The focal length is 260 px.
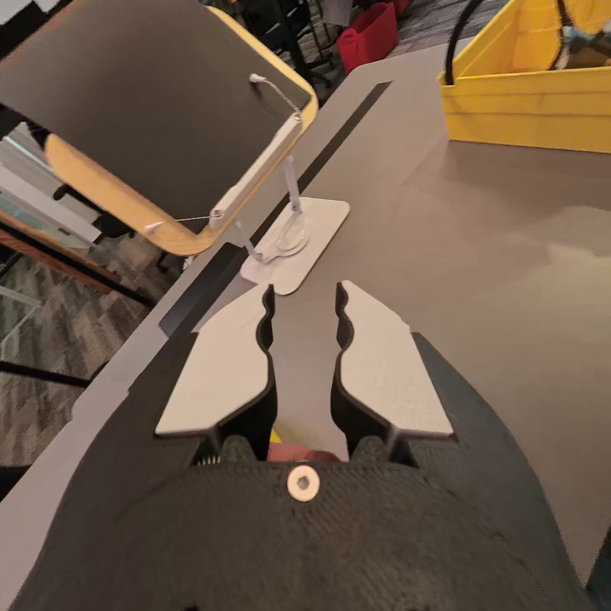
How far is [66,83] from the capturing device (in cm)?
34.7

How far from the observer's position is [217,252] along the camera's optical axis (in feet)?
2.07

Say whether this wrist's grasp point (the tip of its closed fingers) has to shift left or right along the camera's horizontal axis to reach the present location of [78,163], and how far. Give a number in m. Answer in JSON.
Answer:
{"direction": "left", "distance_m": 0.289}

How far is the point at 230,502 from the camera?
46 mm

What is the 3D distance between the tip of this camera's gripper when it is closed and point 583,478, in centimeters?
28.5

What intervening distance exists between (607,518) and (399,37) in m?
3.41

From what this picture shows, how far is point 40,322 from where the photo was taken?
286.3 cm

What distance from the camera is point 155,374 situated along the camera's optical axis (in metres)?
0.08

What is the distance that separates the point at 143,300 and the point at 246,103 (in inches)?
76.41

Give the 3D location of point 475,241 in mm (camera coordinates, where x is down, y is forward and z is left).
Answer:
(-87, 351, -233)

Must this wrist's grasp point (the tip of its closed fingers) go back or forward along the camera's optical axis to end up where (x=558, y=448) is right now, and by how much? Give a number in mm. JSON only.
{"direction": "forward", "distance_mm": 84}

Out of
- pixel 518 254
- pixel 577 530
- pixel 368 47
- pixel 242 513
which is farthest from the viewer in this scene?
pixel 368 47

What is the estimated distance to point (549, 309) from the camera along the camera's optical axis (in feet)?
0.91

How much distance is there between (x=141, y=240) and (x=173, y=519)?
325.1 cm

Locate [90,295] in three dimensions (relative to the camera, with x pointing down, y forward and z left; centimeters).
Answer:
(-10.2, 259.9, 217.7)

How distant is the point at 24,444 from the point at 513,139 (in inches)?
119.03

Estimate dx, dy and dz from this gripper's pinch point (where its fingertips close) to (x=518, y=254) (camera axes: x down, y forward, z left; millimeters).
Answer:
(-53, 176, -265)

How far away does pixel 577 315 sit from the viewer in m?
0.27

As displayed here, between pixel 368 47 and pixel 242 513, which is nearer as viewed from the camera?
pixel 242 513

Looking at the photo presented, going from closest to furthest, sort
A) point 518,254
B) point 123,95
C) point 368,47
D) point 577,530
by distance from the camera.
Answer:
point 577,530, point 518,254, point 123,95, point 368,47

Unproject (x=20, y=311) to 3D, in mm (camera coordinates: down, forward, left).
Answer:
(77, 3352, 3730)

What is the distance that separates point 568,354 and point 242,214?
655mm

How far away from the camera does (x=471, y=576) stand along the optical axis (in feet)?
0.13

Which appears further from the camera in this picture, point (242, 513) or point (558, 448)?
point (558, 448)

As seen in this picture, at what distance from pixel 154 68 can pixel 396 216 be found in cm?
41.6

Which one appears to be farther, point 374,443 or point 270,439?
point 270,439

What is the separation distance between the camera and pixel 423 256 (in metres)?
0.38
